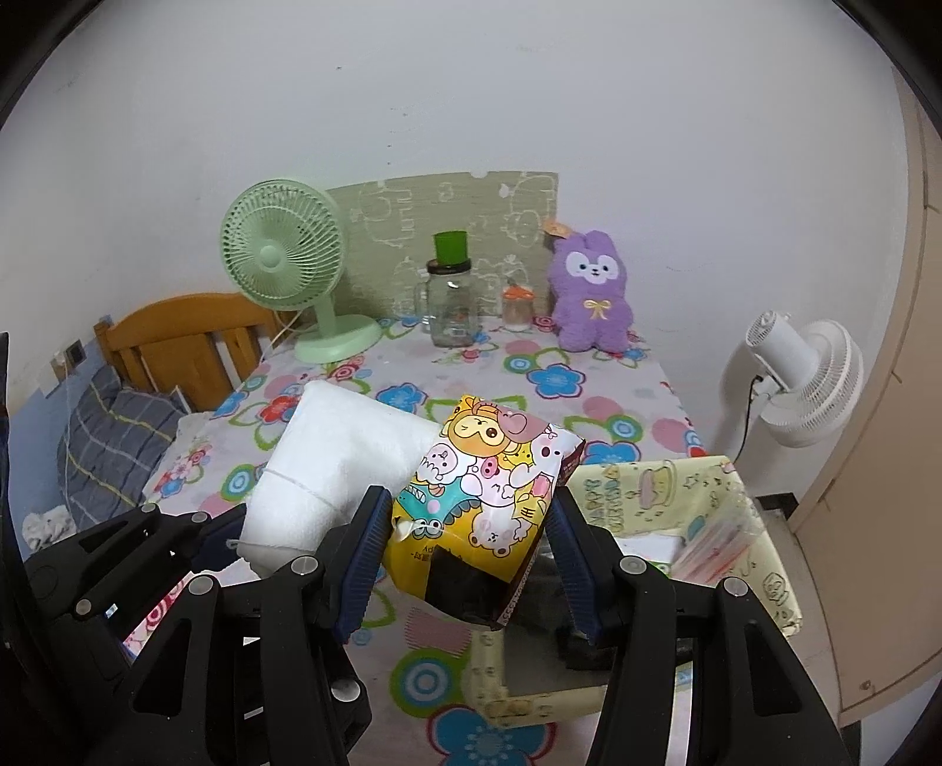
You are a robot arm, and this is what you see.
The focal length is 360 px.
Estimate the colourful cartoon-printed soft pack's real width, not how big it looks in the image.
Options: 25 millimeters | 45 millimeters
45 millimeters
Between the colourful cartoon-printed soft pack and the purple plush rabbit, which is nearer the lens?
Options: the purple plush rabbit | the colourful cartoon-printed soft pack
the colourful cartoon-printed soft pack
How far is it from the purple plush rabbit near (587,270) over to the colourful cartoon-printed soft pack near (469,514)?
Options: 532 millimeters | 944 millimeters
532 millimeters
